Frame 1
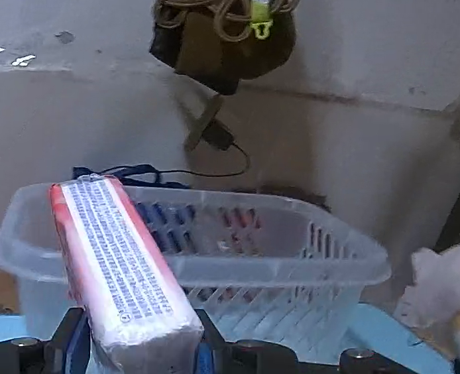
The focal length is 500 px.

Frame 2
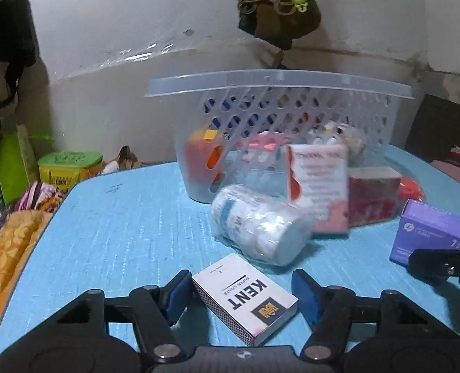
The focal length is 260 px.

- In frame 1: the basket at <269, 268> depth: 311 mm.
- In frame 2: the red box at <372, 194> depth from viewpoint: 193 mm.
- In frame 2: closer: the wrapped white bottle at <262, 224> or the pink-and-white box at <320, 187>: The wrapped white bottle.
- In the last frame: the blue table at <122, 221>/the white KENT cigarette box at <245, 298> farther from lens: The blue table.
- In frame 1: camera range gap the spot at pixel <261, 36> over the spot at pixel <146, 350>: 695 mm.
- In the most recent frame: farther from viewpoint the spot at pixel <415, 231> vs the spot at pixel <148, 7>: The spot at pixel <148, 7>.
